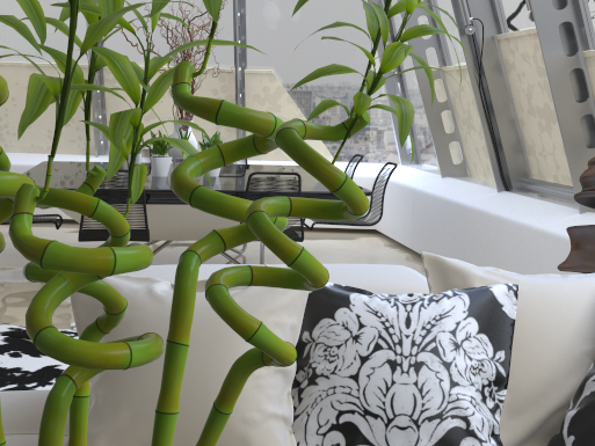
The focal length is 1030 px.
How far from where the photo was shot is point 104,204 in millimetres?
1013

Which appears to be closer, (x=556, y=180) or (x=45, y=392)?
(x=45, y=392)

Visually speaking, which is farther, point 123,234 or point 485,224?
point 485,224

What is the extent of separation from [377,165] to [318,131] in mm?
10341

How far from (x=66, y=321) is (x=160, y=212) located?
1.26 m

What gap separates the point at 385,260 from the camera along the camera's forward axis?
912cm

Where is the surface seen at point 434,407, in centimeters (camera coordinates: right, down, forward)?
(31, 41, 232)

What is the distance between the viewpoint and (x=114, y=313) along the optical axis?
3.33 ft

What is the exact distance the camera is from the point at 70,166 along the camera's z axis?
9.08 meters

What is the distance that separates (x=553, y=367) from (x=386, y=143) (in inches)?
350

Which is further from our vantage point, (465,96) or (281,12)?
(281,12)

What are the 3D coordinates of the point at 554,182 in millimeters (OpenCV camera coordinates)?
(1856, -290, 7305)

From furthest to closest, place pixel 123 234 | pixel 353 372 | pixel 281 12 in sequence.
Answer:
pixel 281 12 > pixel 353 372 > pixel 123 234

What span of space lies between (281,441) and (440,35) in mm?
7308

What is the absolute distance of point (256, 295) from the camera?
2.43m

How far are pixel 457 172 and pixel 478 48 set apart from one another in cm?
195

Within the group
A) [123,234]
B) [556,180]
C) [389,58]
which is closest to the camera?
[389,58]

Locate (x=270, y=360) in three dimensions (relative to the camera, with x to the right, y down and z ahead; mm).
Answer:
(-21, 110, 839)

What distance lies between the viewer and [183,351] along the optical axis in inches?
37.6

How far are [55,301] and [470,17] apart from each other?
23.2ft

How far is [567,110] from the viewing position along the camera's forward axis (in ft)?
20.5

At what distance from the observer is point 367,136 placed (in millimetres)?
11316

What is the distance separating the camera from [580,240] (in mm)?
4040
